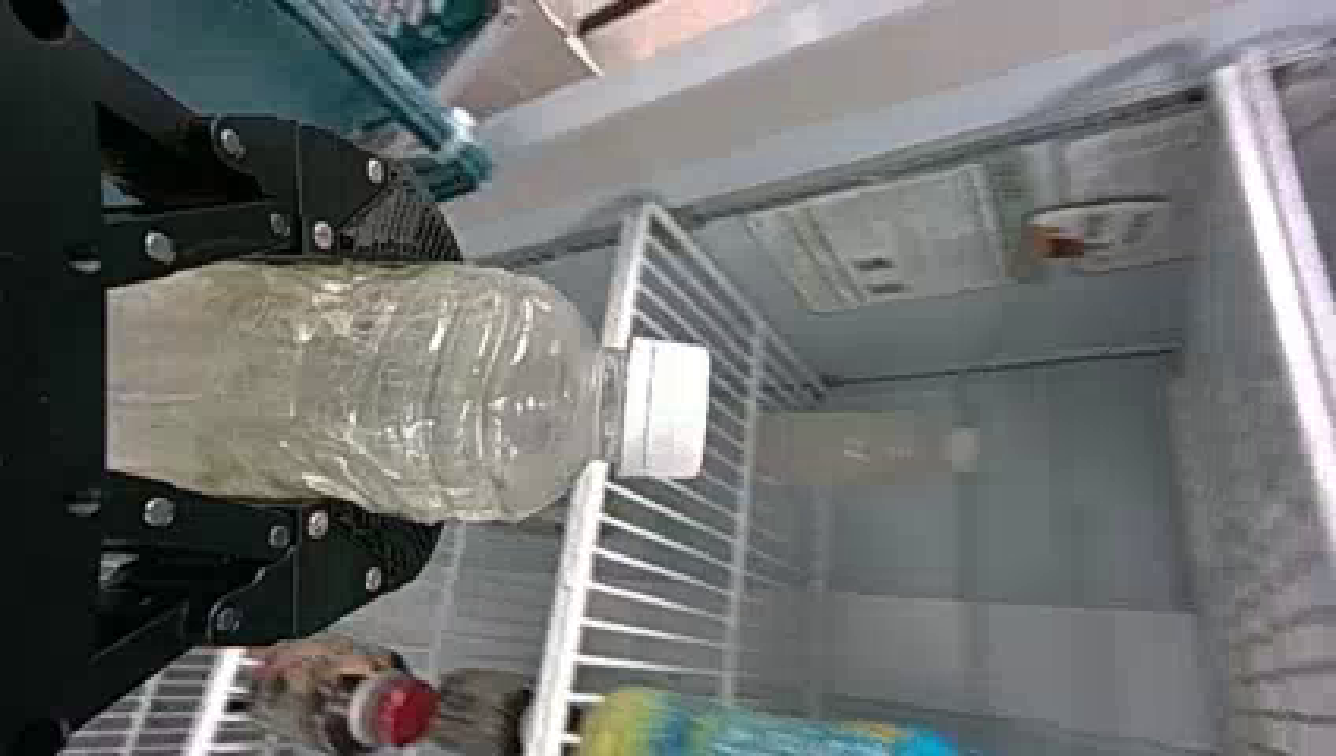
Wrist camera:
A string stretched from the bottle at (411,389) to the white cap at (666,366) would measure 0.052 m.
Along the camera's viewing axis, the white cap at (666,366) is 0.149 m out.
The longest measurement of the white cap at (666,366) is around 0.028 m.
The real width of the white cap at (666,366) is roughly 0.019 m.
